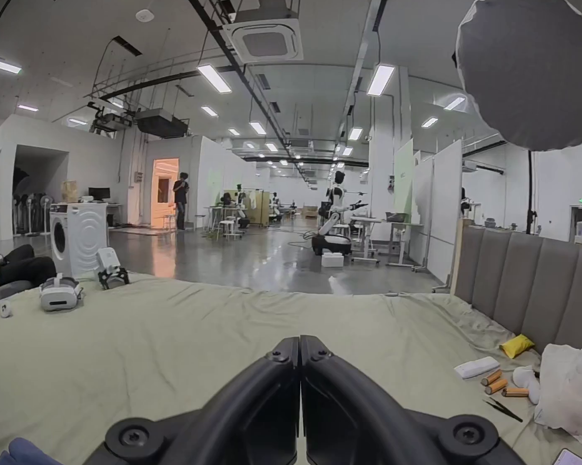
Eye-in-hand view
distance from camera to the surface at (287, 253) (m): 4.38
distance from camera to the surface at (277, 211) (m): 7.20
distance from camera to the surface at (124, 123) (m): 5.84
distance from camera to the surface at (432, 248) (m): 2.97
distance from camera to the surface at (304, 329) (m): 0.71
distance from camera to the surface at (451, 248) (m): 2.33
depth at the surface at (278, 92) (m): 6.76
